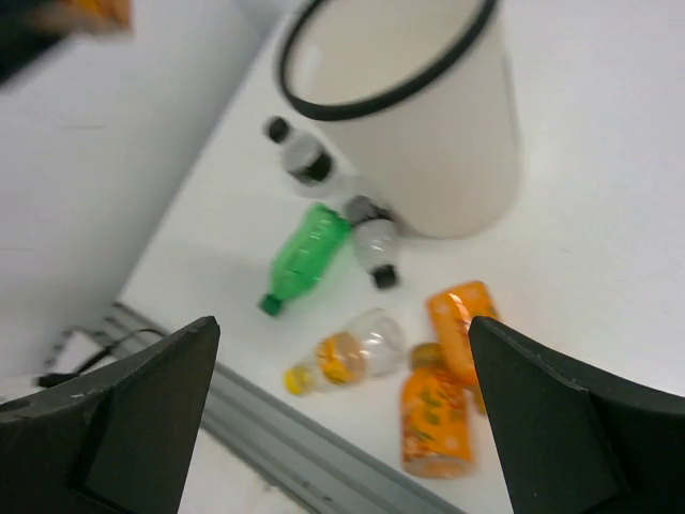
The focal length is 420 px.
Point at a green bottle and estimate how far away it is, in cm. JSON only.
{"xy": [303, 259], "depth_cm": 54.1}
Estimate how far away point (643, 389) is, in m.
0.080
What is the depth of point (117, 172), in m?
0.800
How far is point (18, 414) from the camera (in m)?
0.069
